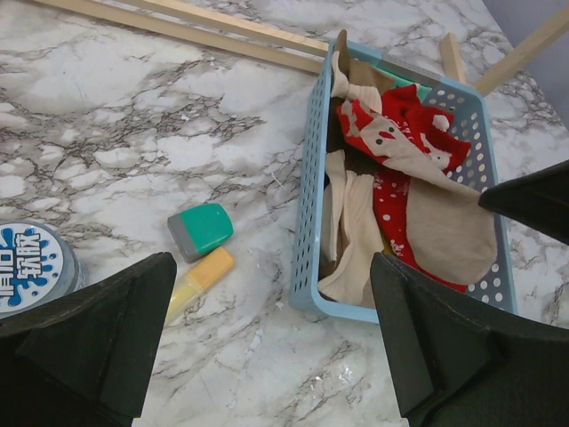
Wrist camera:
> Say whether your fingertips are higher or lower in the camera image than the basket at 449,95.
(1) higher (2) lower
(2)
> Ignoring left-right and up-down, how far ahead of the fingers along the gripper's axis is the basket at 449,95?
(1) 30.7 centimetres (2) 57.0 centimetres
(1)
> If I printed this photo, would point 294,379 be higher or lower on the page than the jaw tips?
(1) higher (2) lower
(2)
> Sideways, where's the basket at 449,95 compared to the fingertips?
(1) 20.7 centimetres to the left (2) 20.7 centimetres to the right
(2)
